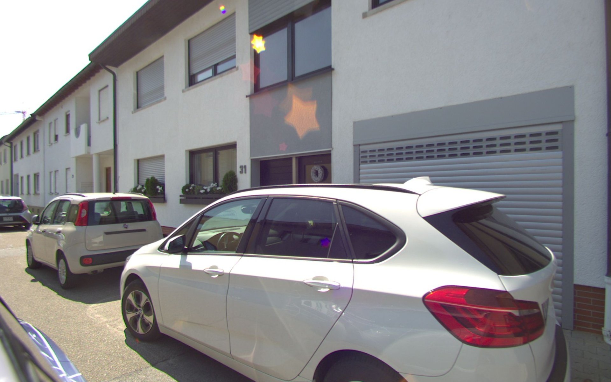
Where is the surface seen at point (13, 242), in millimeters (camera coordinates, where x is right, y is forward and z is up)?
(-9542, 10535, -1684)

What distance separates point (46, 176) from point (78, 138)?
7.68 metres

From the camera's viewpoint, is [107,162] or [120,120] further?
[107,162]

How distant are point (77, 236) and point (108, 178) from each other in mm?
12660

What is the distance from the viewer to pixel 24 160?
24.3 metres

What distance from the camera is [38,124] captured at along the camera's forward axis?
68.0 feet

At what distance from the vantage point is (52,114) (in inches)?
723

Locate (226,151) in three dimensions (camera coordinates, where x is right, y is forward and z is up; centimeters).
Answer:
(-188, 803, 96)

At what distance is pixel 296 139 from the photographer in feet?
18.8

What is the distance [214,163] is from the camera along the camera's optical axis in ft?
27.2

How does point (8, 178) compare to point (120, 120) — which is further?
point (8, 178)

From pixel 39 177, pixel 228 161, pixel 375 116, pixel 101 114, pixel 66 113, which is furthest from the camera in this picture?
pixel 39 177

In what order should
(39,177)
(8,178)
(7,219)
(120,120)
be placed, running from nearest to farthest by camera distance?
1. (120,120)
2. (7,219)
3. (39,177)
4. (8,178)

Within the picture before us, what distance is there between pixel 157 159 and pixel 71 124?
31.0ft

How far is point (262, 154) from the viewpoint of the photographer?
6320mm

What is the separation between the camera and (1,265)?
687cm

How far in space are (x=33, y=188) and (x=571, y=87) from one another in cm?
2841

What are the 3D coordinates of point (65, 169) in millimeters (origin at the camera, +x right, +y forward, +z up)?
(-12260, 16527, 1010)

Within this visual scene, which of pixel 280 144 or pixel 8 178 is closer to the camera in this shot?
pixel 280 144

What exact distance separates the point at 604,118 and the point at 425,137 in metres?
1.72

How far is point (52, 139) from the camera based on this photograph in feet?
60.0

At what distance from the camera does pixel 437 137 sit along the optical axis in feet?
13.6

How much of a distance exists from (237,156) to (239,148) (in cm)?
87
